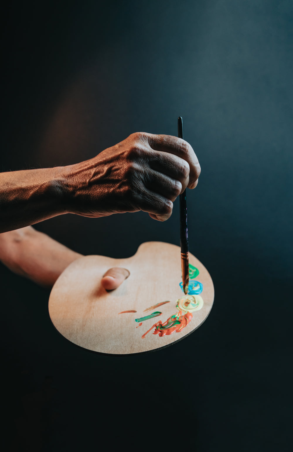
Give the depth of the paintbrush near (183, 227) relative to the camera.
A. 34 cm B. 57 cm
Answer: A
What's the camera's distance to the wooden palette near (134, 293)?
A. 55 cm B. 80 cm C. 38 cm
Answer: C
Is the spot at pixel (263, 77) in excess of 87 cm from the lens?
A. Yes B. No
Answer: B
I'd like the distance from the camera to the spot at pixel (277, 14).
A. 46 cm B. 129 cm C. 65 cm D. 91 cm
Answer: A
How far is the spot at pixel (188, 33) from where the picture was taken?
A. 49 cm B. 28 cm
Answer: A
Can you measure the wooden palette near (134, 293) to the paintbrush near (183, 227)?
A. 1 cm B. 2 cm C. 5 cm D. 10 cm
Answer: D
